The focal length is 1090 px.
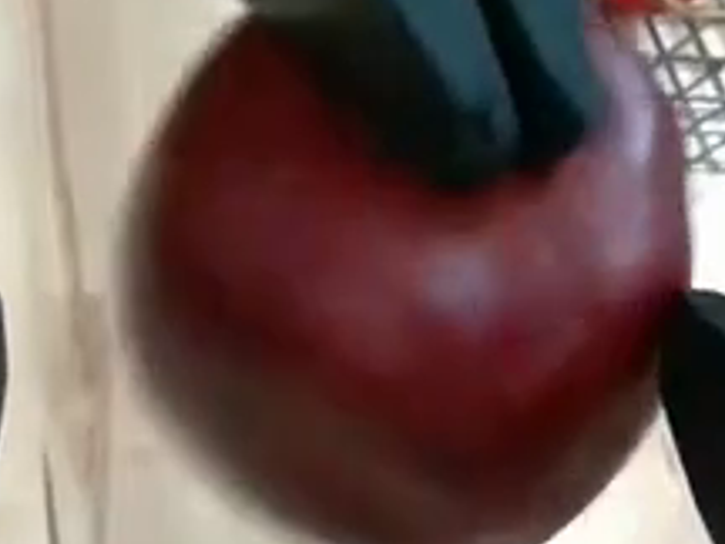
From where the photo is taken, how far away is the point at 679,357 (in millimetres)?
109

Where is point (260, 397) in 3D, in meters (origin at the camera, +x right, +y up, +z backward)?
(-0.011, -0.013, -0.113)

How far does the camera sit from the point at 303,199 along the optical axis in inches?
4.31

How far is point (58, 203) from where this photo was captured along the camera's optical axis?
359 mm

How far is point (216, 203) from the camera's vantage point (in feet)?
0.370

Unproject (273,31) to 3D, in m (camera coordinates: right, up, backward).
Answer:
(-0.010, 0.027, -0.119)

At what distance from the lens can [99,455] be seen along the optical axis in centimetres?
32.7

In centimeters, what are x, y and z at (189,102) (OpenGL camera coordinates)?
(-2.0, 1.9, -12.3)

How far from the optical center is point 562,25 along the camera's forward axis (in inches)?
3.96

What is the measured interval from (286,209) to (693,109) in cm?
43.0

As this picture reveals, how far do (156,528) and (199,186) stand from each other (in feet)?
0.752

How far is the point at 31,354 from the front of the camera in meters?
0.333

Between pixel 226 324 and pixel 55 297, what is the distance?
246mm

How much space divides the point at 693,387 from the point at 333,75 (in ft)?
0.150

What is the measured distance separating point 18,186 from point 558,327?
28.5 centimetres

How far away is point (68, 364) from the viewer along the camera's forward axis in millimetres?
335

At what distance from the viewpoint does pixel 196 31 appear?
41.7 cm

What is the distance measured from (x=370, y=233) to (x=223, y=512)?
0.243m
